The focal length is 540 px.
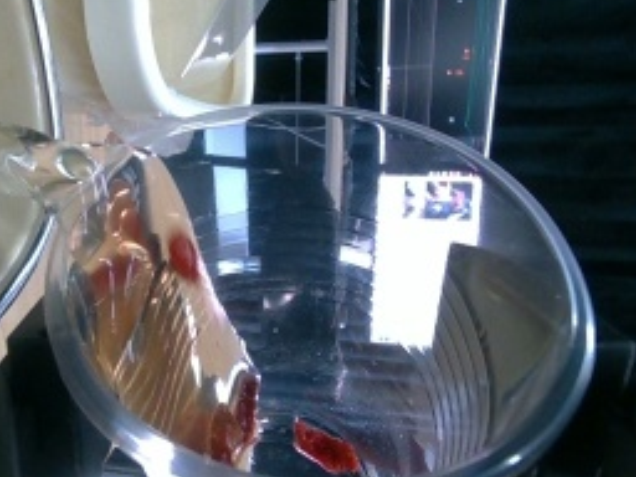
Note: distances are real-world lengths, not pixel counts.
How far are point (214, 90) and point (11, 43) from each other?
0.523 ft

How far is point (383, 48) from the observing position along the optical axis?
1850mm

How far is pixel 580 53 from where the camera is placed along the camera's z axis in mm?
2000

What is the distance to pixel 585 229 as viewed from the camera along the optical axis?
2.263m

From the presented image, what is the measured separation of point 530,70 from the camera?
2017 millimetres

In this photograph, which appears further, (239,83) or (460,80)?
(460,80)

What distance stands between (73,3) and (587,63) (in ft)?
7.139

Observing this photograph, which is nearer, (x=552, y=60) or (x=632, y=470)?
(x=632, y=470)

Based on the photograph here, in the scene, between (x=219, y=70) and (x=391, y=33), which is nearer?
(x=219, y=70)

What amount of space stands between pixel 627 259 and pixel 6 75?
99.69 inches

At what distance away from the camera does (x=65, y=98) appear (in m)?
0.161

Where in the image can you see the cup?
(319, 321)

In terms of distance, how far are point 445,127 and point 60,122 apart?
1932 millimetres

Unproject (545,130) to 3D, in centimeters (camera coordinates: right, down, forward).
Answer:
(80.4, -38.6, 209.8)

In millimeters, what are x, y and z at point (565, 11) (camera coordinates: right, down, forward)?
(804, -750, 1950)

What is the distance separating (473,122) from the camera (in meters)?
1.962

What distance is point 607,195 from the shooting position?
2200mm

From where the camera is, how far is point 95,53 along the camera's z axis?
0.143 meters
